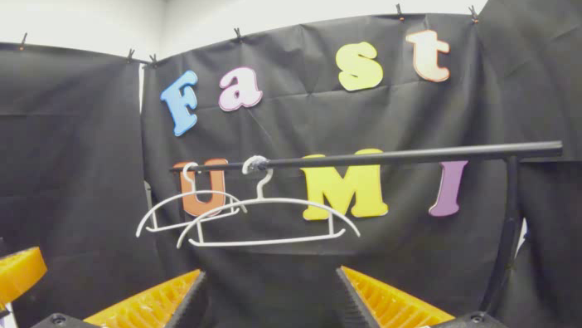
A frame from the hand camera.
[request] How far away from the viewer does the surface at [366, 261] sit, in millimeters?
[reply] 951mm.
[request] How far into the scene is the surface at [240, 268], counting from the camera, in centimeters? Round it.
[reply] 107cm.
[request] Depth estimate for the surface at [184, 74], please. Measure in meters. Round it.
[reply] 1.21m.
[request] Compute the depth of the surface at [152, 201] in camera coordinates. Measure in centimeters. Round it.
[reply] 120cm.
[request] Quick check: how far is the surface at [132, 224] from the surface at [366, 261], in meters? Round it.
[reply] 1.09m.
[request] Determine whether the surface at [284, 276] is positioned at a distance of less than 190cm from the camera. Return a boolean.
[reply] True
